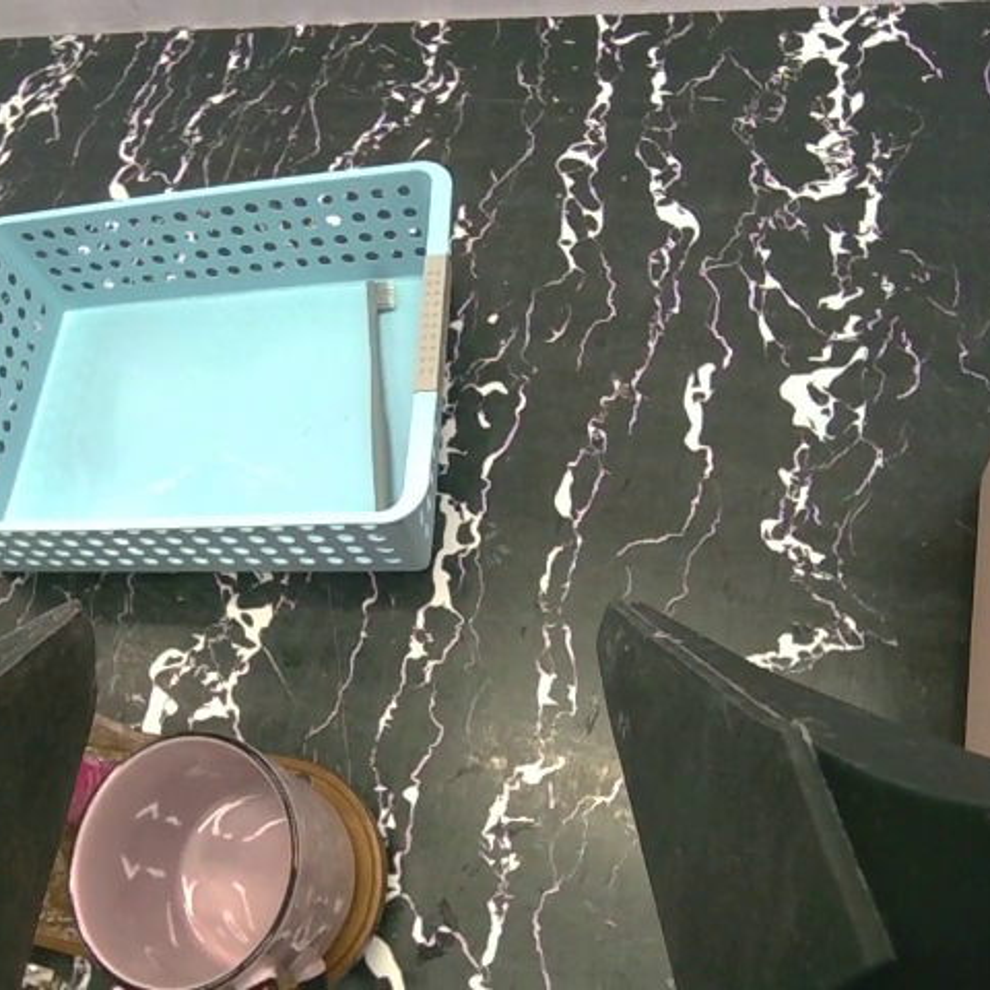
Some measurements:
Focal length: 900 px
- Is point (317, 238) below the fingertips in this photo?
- Nope
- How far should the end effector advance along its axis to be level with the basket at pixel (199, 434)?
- 11.6 in
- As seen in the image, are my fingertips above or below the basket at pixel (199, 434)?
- Below
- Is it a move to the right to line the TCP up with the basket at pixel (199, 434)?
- Nope
